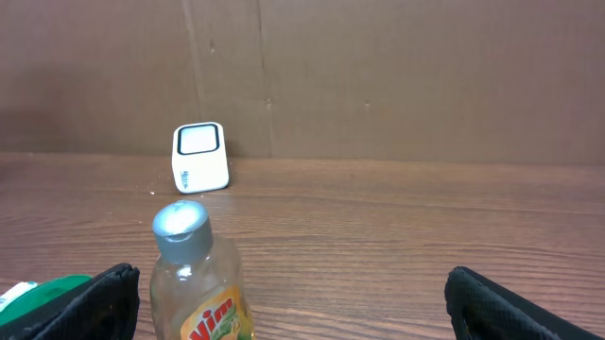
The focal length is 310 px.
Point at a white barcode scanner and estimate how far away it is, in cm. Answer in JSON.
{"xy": [200, 170], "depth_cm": 51.1}
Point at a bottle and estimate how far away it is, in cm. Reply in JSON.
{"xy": [200, 310], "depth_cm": 17.8}
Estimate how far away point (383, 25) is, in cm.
51.5
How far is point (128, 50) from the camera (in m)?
0.61
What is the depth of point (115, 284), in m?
0.08
